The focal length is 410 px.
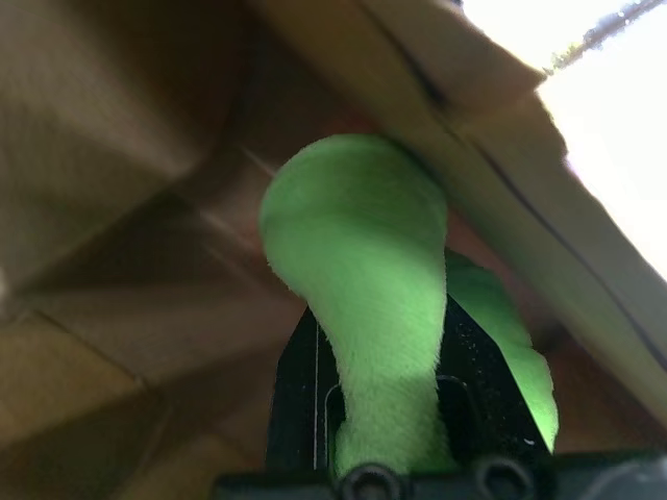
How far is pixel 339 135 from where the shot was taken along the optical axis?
0.084m

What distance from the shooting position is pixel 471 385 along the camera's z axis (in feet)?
0.199

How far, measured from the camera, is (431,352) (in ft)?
0.203

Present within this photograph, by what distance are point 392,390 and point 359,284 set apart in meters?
0.016

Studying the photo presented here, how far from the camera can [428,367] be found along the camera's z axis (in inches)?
2.39

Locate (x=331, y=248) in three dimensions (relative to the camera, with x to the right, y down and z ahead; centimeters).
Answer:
(0.1, 0.0, 6.6)

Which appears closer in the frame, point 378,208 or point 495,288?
point 378,208

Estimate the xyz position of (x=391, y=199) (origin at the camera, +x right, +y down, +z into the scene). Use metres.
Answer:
(0.011, -0.009, 0.073)

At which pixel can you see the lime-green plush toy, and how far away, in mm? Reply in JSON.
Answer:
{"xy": [365, 303], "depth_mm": 62}

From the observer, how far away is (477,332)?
0.232 ft

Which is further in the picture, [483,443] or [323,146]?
[323,146]

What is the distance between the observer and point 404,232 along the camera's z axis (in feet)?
0.226

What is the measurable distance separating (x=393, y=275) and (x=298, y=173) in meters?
0.031

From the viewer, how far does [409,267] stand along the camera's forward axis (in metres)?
0.065

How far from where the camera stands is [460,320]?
73 millimetres

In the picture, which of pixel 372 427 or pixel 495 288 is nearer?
pixel 372 427
